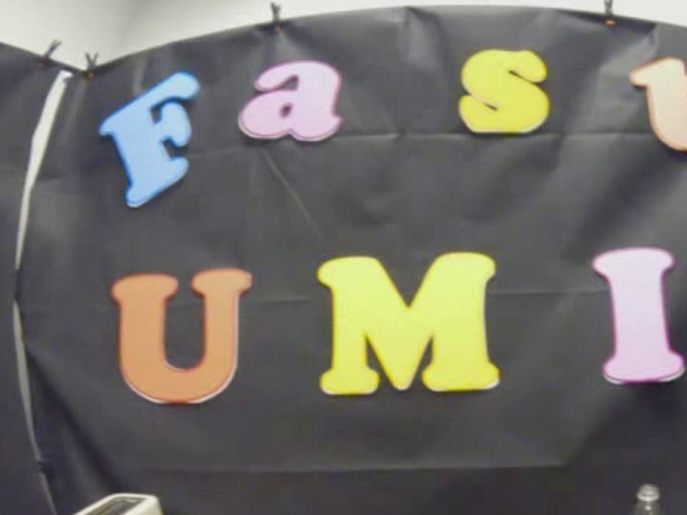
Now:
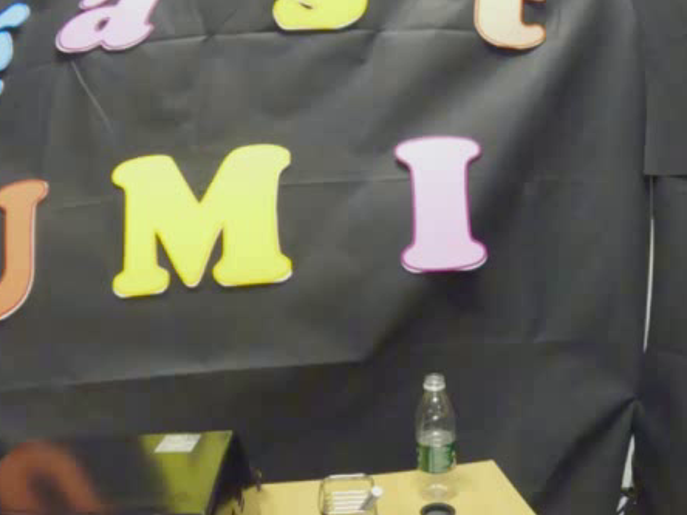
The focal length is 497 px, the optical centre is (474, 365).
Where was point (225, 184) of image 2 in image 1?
[433, 291]
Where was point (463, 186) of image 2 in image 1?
[660, 297]
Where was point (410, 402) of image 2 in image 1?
[619, 509]
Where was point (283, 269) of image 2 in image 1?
[491, 377]
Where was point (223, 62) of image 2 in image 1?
[419, 164]
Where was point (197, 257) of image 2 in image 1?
[407, 361]
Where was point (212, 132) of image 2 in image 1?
[416, 237]
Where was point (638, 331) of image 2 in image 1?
out of view
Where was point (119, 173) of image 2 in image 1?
[325, 272]
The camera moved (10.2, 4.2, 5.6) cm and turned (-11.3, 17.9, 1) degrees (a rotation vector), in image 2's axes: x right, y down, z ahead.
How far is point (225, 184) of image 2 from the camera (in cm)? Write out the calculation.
Same point in image 1: (433, 291)
Lens distortion: too large to triangulate
Depth by eye: about 81.2 cm
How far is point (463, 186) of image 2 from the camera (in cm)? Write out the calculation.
Same point in image 1: (660, 297)
Lens distortion: too large to triangulate
Depth by eye: about 95.0 cm
